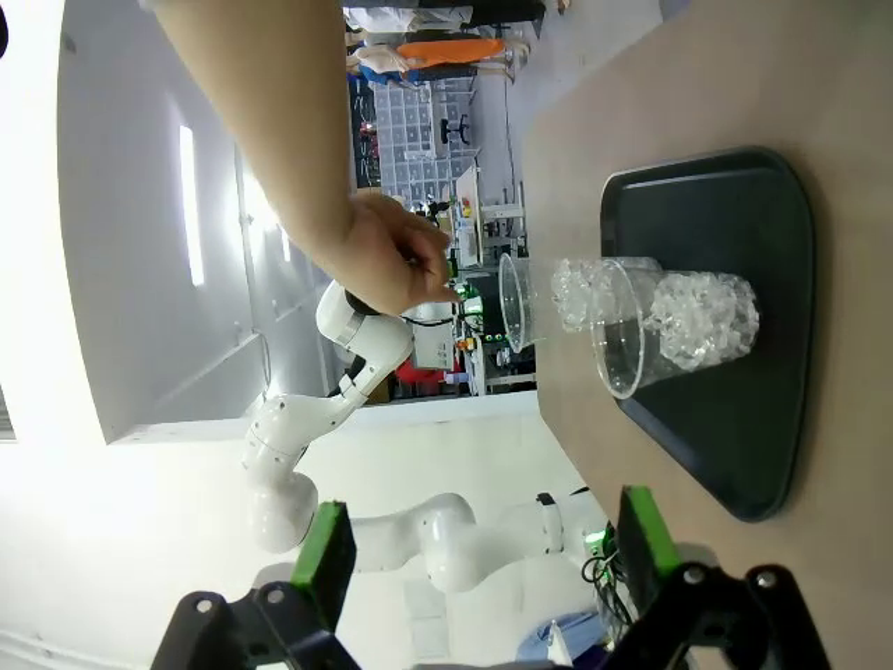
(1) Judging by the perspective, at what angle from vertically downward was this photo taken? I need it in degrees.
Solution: 86
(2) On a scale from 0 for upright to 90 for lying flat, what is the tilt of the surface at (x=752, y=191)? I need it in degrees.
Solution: 89
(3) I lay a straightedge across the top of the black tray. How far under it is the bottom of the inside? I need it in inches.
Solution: 0.6
